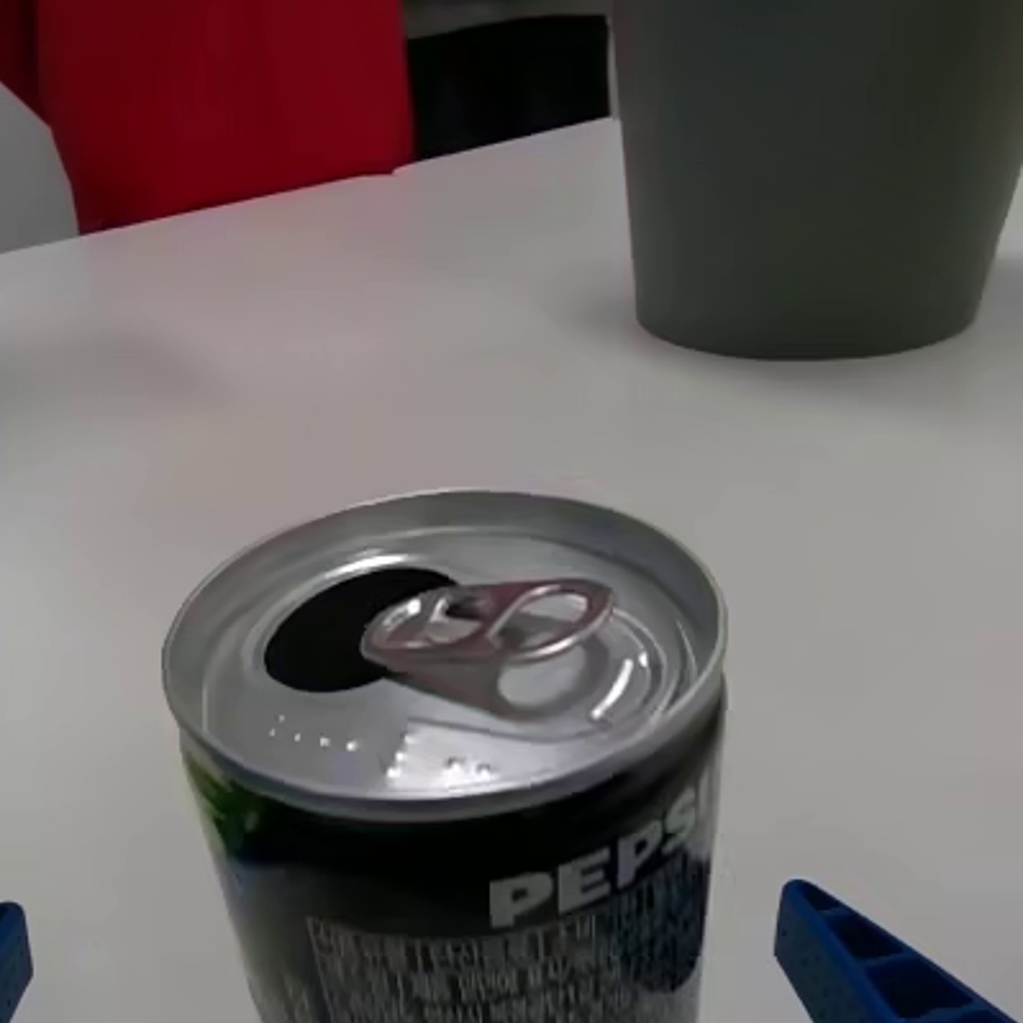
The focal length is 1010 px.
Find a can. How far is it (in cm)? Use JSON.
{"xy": [460, 829], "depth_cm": 7.6}
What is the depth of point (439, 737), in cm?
8.2
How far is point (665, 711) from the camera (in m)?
0.083
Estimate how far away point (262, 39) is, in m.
0.876
